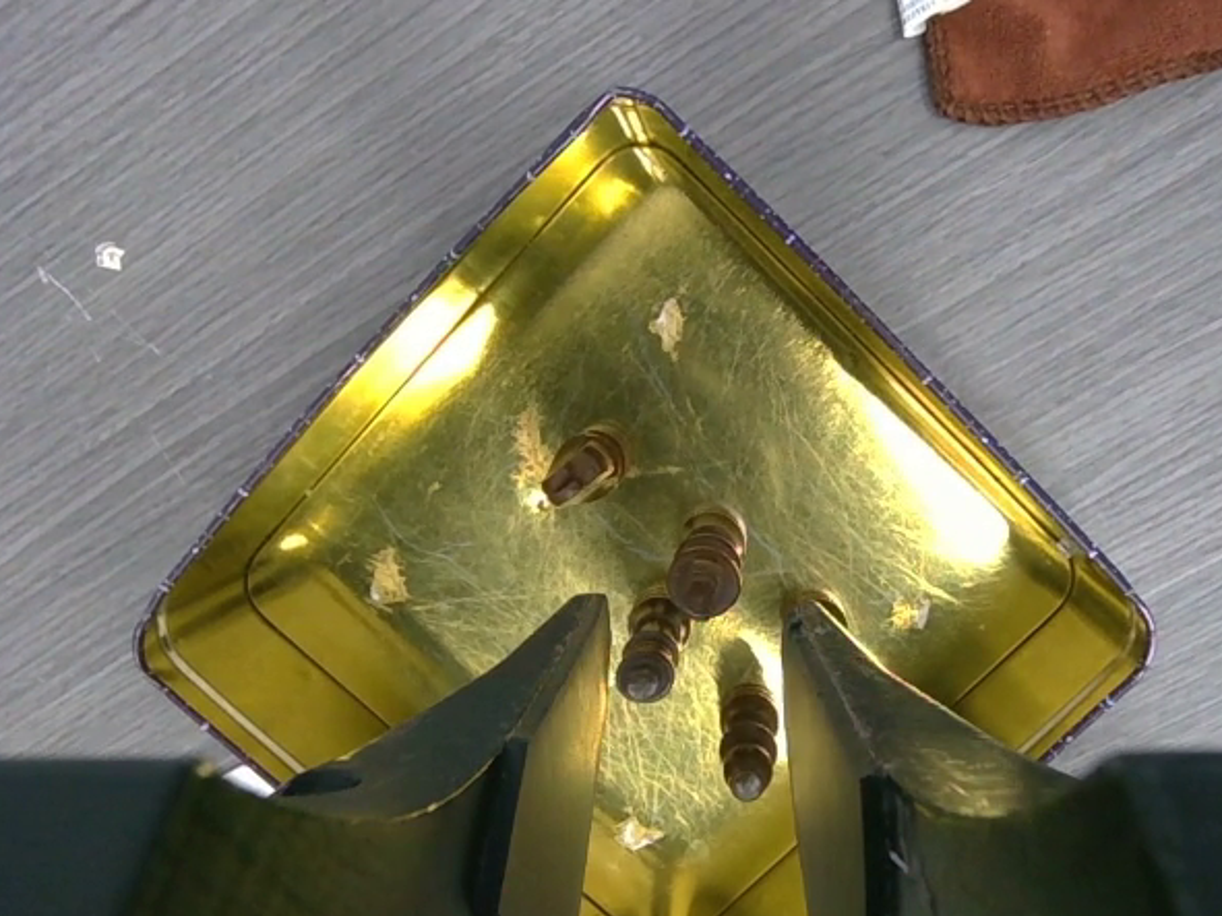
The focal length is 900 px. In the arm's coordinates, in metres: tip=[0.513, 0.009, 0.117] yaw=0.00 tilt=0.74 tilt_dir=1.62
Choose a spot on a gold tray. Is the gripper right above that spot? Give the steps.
Gold tray: pixel (385, 559)
Going straight down, the gripper lands at: (704, 555)
Gap right in the image ≈ -0.090 m
Gap up in the image ≈ -0.009 m
Image right, in the arm's axes = (cos(yaw), sin(yaw)) = (cos(0.00), sin(0.00)) = (1.000, 0.000)
Image up, in the arm's axes = (-sin(yaw), cos(yaw)) = (0.000, 1.000)
Move = gap right × image right + gap up × image up = -0.090 × (1.000, 0.000) + (-0.009) × (0.000, 1.000) = (-0.090, -0.009) m
New position = tip + move = (0.513, 0.009) + (-0.090, -0.009) = (0.423, 0.000) m
Distance to move = √((-0.090)² + (-0.009)²) = 0.090 m
Lined up (within 0.02 m)? 0.090 ≥ 0.02, so no
